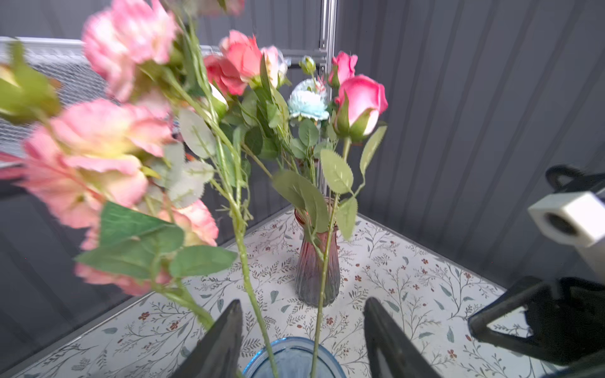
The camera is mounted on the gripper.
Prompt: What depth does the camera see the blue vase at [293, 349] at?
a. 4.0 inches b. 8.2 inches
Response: b

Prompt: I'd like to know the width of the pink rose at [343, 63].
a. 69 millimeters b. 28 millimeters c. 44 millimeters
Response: c

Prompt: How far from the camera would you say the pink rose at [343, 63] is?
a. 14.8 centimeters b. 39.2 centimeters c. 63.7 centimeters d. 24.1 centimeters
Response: b

